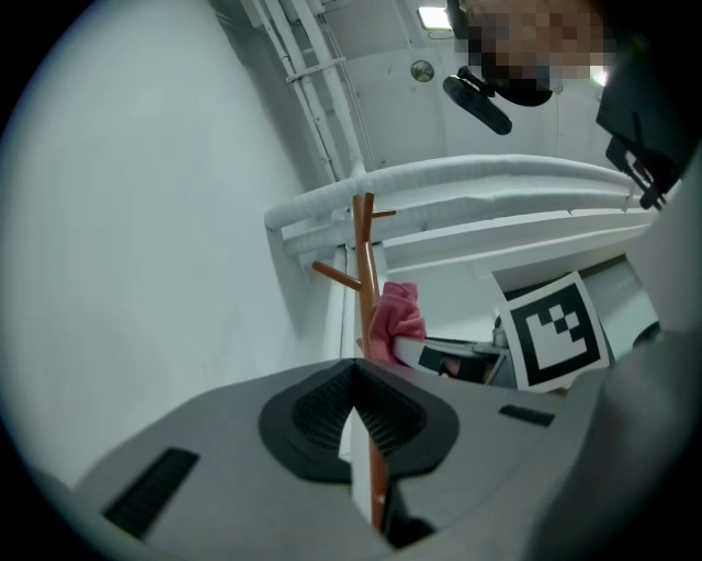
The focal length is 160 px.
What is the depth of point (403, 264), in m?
0.95
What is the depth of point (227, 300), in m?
0.49
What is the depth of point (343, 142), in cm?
104.2
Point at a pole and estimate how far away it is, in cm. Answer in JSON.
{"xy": [365, 273], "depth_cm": 25.1}
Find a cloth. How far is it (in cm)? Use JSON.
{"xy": [395, 318], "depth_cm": 18.2}
